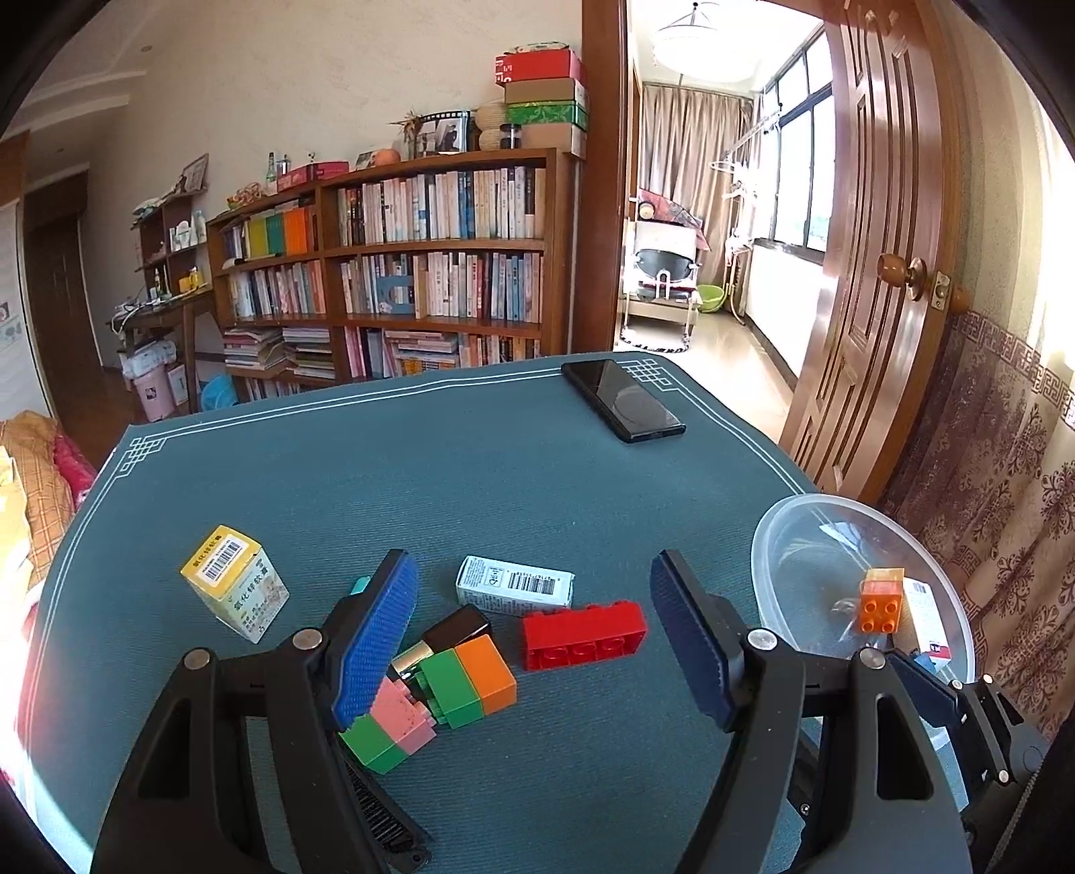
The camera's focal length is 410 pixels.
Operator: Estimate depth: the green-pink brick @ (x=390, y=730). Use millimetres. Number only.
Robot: 146
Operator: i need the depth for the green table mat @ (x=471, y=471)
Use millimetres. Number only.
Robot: 343
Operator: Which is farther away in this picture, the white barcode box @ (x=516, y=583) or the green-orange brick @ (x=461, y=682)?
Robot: white barcode box
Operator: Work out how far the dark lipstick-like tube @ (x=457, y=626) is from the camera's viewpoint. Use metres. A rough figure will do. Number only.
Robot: 0.21
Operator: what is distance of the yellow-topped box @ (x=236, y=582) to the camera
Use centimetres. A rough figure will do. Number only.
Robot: 18
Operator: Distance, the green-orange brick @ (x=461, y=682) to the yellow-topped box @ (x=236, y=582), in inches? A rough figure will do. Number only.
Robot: 5
